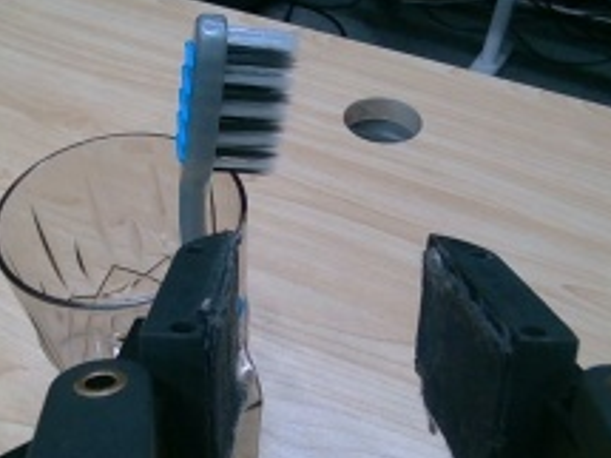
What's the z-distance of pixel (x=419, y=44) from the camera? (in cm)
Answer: 177.5 cm.
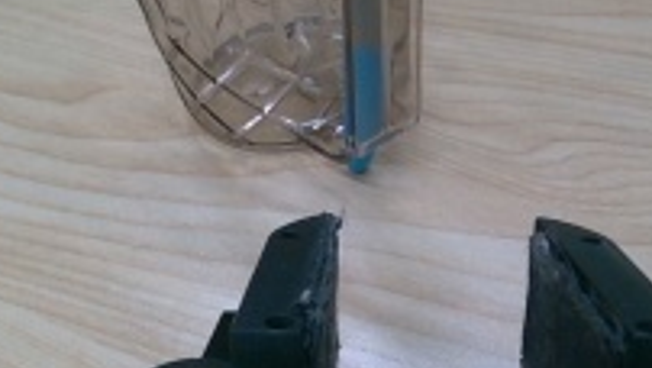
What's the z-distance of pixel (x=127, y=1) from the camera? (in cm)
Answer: 29.3 cm.
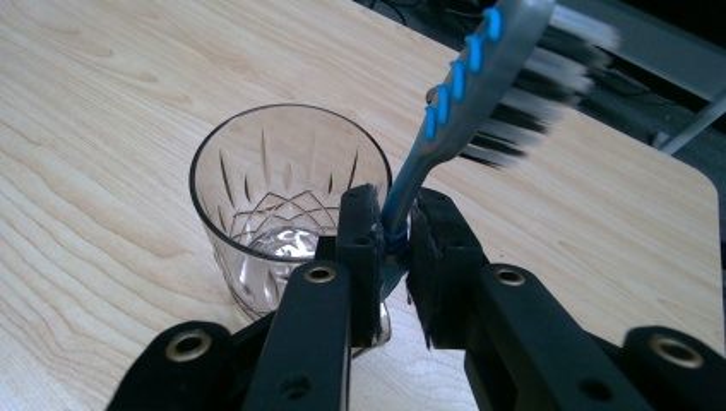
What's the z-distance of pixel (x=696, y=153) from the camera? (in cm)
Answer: 147.8 cm.
